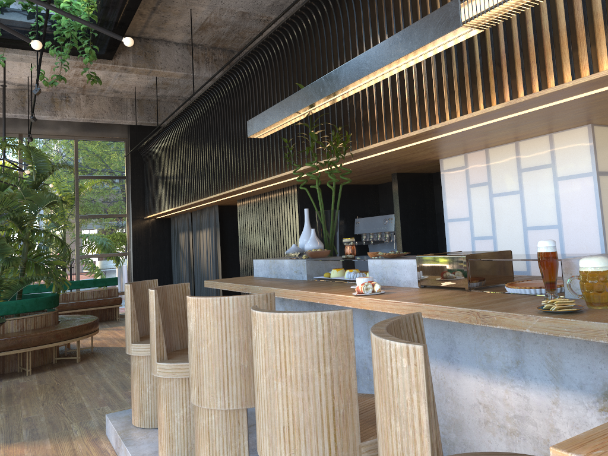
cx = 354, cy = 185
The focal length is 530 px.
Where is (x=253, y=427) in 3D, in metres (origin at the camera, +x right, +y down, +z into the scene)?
(-0.65, 1.58, 3.44)

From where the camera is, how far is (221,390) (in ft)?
7.49

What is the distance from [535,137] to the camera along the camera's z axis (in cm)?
413

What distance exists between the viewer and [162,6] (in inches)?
267

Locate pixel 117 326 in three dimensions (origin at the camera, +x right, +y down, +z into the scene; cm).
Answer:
(-432, 257, 962)

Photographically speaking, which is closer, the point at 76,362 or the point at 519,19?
the point at 519,19

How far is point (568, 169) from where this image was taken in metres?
3.88

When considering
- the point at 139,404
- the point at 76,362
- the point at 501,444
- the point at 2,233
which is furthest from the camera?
the point at 2,233

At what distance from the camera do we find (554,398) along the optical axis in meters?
2.10

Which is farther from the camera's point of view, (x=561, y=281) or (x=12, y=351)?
(x=12, y=351)

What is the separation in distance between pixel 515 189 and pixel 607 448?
3.76 meters

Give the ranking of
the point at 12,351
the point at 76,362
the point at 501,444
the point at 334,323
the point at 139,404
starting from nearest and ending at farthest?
the point at 334,323 < the point at 501,444 < the point at 139,404 < the point at 12,351 < the point at 76,362

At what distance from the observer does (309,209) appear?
649 centimetres

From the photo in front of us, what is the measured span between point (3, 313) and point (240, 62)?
4135 millimetres

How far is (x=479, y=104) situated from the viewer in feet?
10.9

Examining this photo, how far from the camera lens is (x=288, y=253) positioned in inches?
160

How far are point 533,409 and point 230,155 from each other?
5.47 metres

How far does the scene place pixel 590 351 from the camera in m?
1.97

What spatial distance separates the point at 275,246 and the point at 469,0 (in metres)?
5.01

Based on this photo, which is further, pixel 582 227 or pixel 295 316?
pixel 582 227

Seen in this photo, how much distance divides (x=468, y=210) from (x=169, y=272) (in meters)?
8.48

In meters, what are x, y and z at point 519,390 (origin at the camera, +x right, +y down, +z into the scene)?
(0.71, 0.87, 2.24)

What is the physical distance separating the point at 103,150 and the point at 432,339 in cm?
1033
